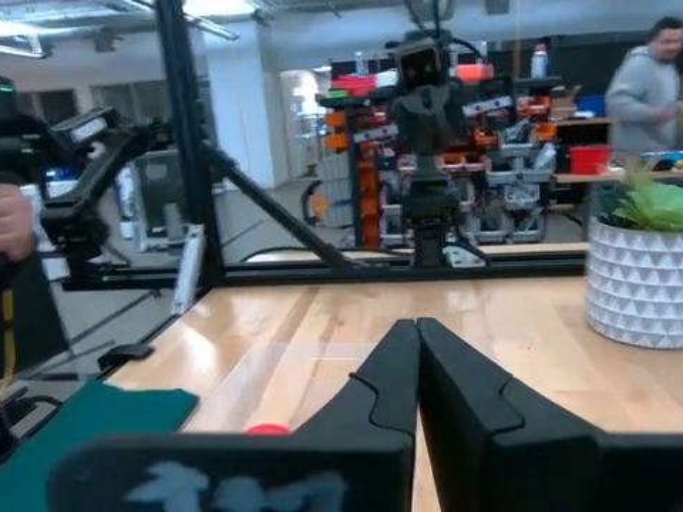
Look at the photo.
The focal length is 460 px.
Can you tell if the spot at 231,322 is more than 0.3 m away from the camera?
Yes
Work out how far the green potted plant located at 659,263 is from the camera's viewpoint. Give it in meters.
It's about 0.427 m away.
Distance of the spot at 441,359 from the lens? Give it in meters.
0.080 m or so.
distance from camera to the spot at 473,177? Give it in meters.
I'd estimate 2.150 m.
Estimate how far from the lens the spot at 258,142 is. Give it in meters.
Looks like 4.840 m.
Which is further off, the spot at 450,251 or the spot at 83,33?
The spot at 83,33 is further away.
How far does the spot at 380,313 lie from the point of view of this shot? Give it in meters.
The depth is 0.608 m.
